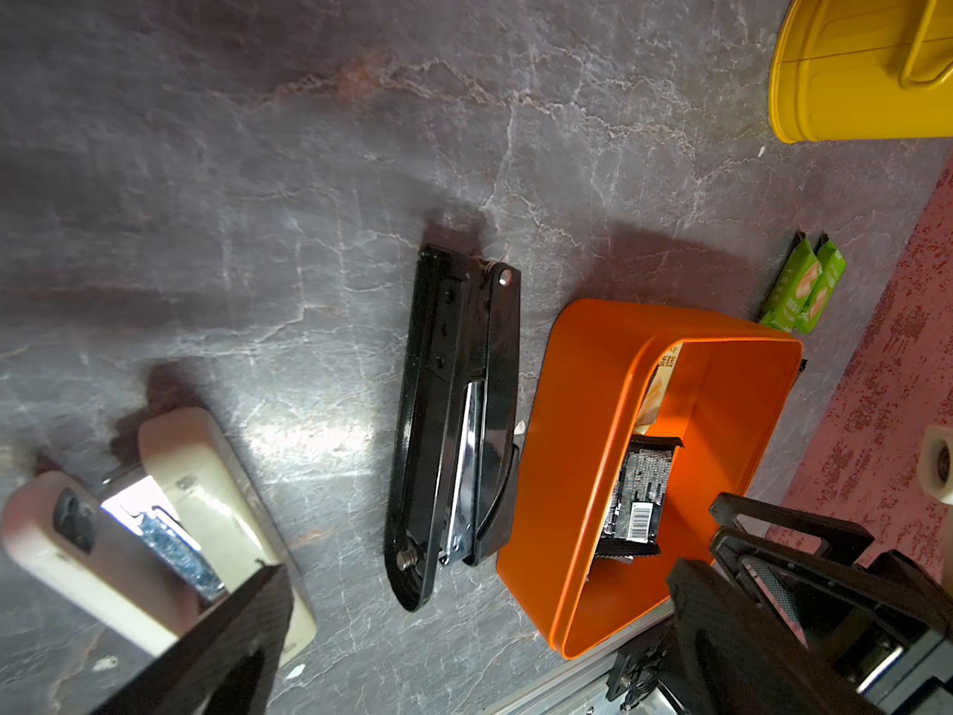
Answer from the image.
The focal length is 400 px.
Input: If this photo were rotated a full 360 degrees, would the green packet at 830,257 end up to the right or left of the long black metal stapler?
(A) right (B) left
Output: (A) right
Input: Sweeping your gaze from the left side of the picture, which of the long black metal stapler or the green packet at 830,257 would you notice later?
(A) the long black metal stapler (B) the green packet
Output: (B) the green packet
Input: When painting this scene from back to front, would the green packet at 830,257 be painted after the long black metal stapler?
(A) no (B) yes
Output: (A) no
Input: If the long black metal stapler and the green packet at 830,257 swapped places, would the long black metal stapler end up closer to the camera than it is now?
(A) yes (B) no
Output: (B) no
